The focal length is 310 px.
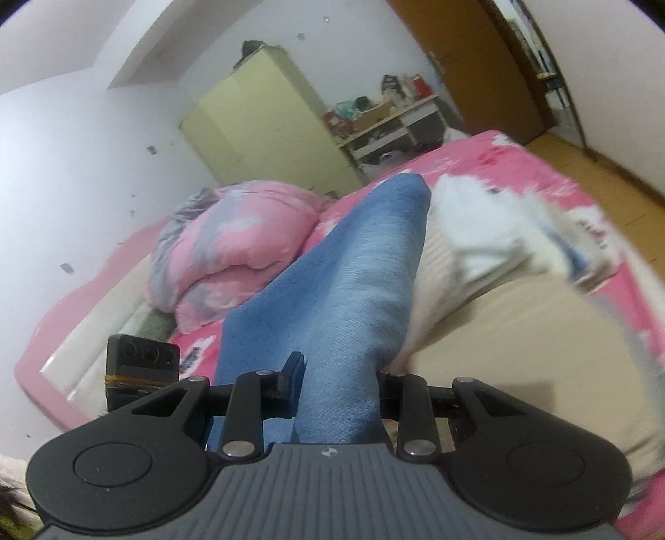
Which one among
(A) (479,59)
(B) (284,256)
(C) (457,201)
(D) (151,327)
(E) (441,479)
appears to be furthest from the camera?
(A) (479,59)

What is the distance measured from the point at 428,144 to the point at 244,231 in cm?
162.6

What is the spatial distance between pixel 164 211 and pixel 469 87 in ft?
7.770

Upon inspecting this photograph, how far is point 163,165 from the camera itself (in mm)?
2048

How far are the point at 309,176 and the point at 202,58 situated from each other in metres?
1.688

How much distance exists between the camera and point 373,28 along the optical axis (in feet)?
5.864

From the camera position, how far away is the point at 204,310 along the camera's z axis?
3.884 feet

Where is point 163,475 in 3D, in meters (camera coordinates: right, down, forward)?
(-0.031, 0.036, 0.044)

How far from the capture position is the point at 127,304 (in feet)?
4.728

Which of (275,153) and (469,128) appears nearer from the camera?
(469,128)

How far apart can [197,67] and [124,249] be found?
1.998m

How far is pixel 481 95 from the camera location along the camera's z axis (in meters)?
1.758

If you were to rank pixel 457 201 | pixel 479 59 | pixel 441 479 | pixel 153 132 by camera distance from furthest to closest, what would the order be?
pixel 153 132 > pixel 479 59 > pixel 457 201 > pixel 441 479

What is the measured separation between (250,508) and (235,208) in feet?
4.023

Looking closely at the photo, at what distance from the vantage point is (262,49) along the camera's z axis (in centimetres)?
176.4

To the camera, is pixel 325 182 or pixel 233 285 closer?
pixel 233 285

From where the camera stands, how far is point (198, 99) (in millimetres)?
2437

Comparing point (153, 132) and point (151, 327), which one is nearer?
point (151, 327)

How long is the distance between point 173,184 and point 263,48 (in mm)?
1251

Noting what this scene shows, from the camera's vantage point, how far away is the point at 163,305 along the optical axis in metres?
1.266

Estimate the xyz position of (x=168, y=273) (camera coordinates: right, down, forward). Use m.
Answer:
(-0.686, -0.044, 1.176)

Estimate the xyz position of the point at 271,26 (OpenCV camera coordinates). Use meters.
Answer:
(-0.516, -2.209, 1.929)

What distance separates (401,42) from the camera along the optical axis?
1.793m
